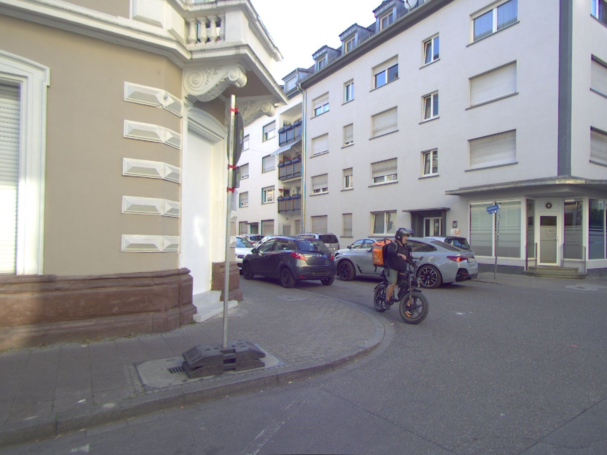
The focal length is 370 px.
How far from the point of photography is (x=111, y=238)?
5.49 meters

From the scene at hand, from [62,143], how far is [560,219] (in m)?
16.6

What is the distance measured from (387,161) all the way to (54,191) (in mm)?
18060

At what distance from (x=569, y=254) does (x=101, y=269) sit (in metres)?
16.1

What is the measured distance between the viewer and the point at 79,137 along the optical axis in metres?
5.28

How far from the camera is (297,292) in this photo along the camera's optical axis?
956 centimetres

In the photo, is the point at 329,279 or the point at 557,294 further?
the point at 329,279

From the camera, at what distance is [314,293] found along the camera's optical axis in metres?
9.49

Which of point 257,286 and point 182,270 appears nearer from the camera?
point 182,270

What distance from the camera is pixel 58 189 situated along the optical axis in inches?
202

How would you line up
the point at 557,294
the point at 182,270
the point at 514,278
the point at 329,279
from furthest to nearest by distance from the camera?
1. the point at 514,278
2. the point at 329,279
3. the point at 557,294
4. the point at 182,270

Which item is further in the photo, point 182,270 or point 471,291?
point 471,291

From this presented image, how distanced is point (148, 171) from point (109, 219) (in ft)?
2.85

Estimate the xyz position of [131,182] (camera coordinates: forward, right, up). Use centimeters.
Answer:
(562, -254, 64)

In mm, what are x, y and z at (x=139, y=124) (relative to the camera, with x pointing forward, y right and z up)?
(5606, -2423, 1453)

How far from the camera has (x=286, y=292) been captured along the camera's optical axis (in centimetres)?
940

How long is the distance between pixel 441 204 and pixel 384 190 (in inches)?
165

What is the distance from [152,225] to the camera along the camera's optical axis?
577 centimetres

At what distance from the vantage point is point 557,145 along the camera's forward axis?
529 inches

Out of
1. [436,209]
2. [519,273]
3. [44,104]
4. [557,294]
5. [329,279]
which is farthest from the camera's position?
[436,209]

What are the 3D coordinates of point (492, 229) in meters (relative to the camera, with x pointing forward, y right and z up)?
(15.52, 7.97, -0.09)

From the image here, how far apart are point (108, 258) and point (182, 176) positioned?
205 cm

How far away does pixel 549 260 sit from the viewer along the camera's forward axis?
48.6 ft
